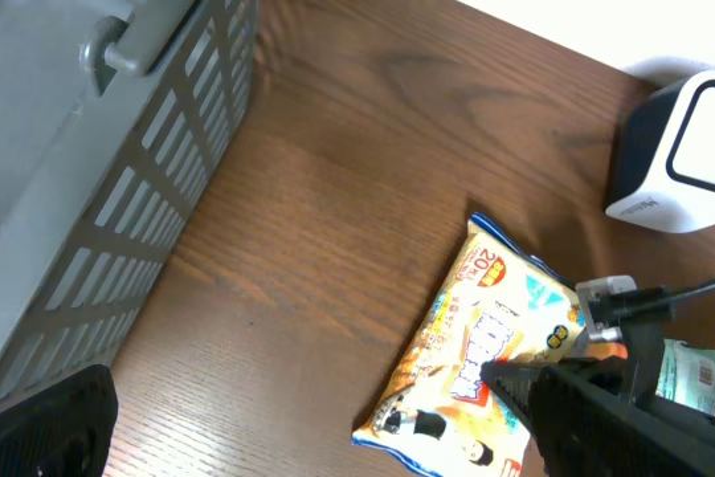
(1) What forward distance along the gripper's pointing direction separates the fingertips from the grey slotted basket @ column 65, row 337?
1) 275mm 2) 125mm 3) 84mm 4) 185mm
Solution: 3)
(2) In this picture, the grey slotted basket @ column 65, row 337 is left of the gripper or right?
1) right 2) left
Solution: 2)
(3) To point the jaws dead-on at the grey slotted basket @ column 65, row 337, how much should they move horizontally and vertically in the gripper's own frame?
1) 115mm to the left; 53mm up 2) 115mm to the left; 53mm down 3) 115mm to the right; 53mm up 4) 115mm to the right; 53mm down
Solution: 2)
